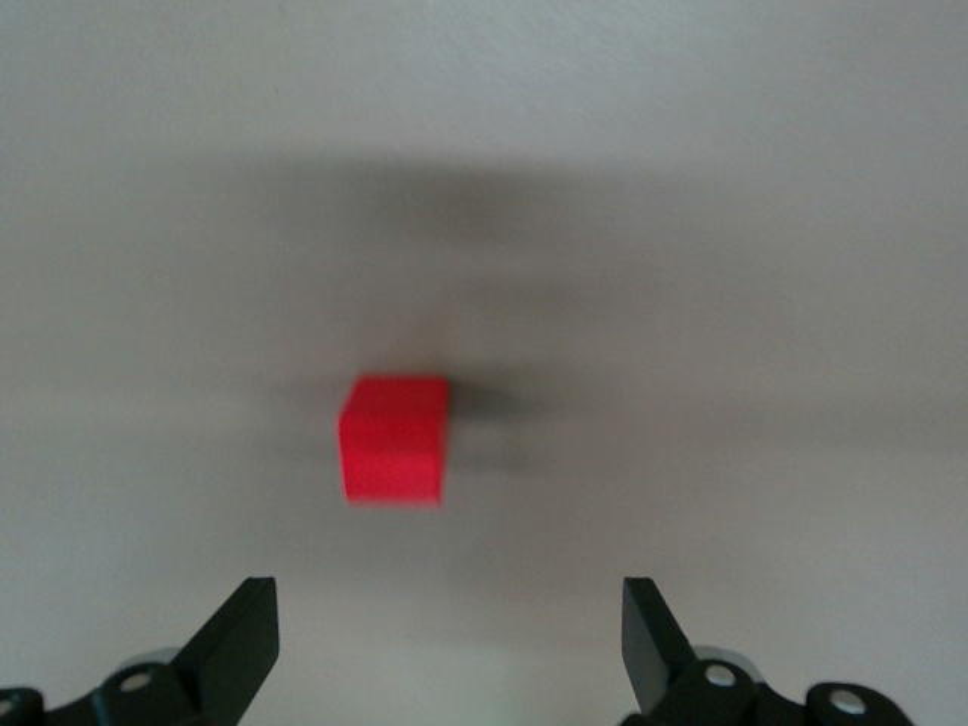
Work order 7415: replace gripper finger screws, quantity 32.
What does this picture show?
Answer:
A red block sits on a plain, pale surface, with the two black fingers of an open gripper at the bottom of the view.
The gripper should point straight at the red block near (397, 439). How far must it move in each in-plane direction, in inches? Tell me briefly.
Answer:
The move is 1.3 inches to the left and 0.8 inches up.
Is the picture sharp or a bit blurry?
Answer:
It's a bit blurry, with soft edges and some grain.
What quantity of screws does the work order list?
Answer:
32 screws
